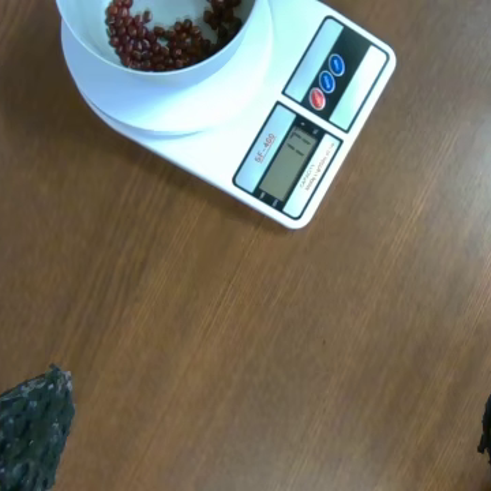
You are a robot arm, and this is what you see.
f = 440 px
<question>Operator here: in the gripper camera, should I jog up or down to aim at the scale at (306, 123)? Answer in a sentence.</question>
<answer>Shift up, then it points at the scale at (306, 123).</answer>
<question>how far ahead of the gripper tips is the scale at (306, 123) along its axis
In millimetres, please. Tell me briefly.</question>
<answer>Estimated 253 millimetres.</answer>
<question>Which way should the end effector shift to line up with the scale at (306, 123), left or right? Tell me briefly.</question>
<answer>Looks like right.</answer>
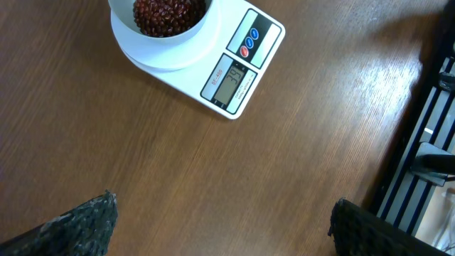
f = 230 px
<question>Operator here: in the gripper camera, should I jog up or down to aim at the scale at (245, 60)? Answer in a sentence.</question>
<answer>Shift up, then it points at the scale at (245, 60).</answer>
<question>how far ahead of the gripper tips is the scale at (245, 60) along its axis
In millimetres, please. Tell me briefly.</question>
<answer>Estimated 258 millimetres.</answer>
<question>Which way should the end effector shift to line up with the scale at (245, 60), left or right? Tell me briefly.</question>
<answer>Looks like right.</answer>
